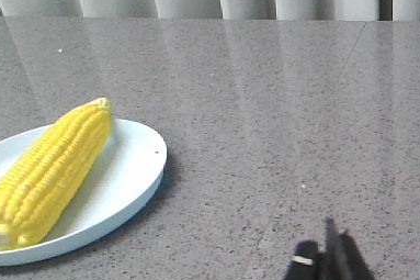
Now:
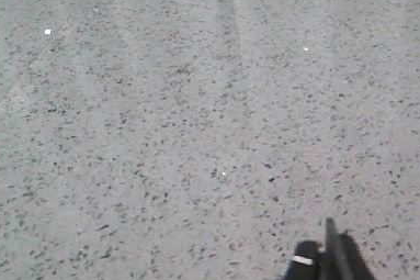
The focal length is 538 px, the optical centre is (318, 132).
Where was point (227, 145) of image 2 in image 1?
out of view
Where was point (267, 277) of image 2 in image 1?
out of view
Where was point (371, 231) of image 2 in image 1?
out of view
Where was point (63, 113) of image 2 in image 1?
out of view
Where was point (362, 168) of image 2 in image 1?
out of view
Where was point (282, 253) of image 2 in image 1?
out of view
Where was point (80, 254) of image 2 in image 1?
out of view
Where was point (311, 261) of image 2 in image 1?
on the gripper
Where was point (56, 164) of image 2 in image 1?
out of view
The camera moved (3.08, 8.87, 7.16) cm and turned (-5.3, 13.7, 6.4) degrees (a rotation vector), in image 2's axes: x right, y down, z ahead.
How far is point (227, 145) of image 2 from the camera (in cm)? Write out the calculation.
In image 1: out of view, so can't triangulate
Estimated depth ~ 23.1 cm
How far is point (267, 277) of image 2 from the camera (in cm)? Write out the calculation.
In image 1: out of view, so can't triangulate
Estimated depth ~ 17.4 cm
